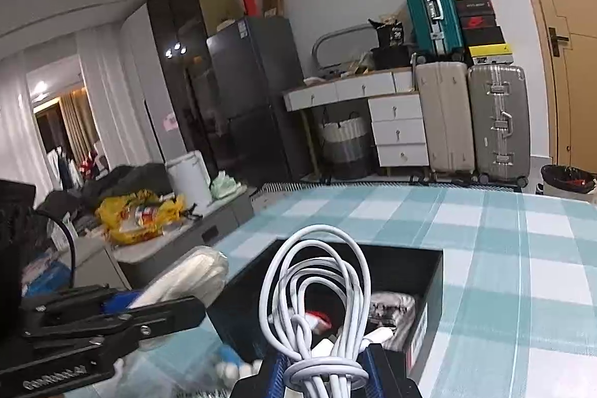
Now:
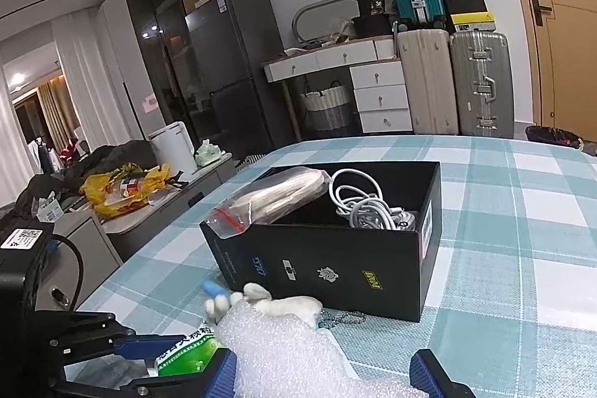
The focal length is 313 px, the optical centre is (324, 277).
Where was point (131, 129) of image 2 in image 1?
[151, 148]
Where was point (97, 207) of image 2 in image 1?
[111, 231]
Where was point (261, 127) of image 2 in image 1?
[279, 154]
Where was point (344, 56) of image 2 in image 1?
[362, 88]
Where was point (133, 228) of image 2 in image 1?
[146, 259]
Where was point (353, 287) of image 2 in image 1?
hidden
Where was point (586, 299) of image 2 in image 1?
[575, 394]
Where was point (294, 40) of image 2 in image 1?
[314, 67]
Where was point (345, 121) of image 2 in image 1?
[363, 153]
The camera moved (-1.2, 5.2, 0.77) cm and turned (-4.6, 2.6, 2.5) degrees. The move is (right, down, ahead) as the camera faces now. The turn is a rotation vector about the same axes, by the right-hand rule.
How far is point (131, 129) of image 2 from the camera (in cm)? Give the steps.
Match in image 1: (151, 148)
Lens distortion: too large to triangulate
Depth by eye ≈ 279.3 cm
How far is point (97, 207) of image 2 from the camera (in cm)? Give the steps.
Match in image 1: (111, 231)
Lens distortion: too large to triangulate
Depth by eye ≈ 95.2 cm
